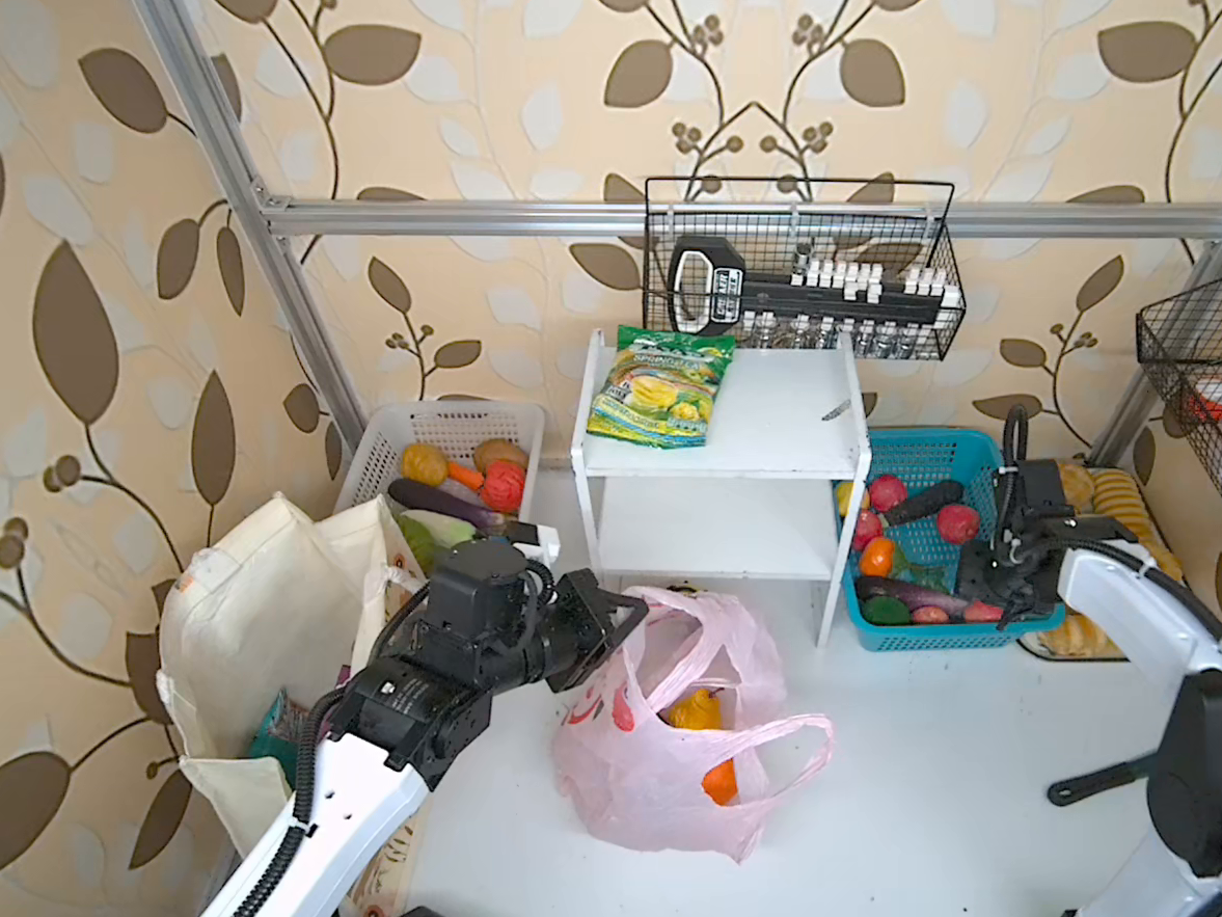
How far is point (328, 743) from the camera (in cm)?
48.4
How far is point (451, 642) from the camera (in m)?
0.53
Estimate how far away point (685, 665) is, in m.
0.67
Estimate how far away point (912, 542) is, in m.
1.13
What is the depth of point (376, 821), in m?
0.47
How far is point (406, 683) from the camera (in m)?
0.51
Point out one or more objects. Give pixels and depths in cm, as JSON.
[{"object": "pink plastic grocery bag", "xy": [682, 738], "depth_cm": 65.7}, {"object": "yellow pear fruit", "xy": [702, 710], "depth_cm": 88.0}, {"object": "red tomato", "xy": [504, 484], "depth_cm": 109.1}, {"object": "white plastic vegetable basket", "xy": [373, 468], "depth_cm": 111.5}, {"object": "purple eggplant", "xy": [411, 494], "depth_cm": 113.6}, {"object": "brown potato", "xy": [430, 466], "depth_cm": 114.0}]
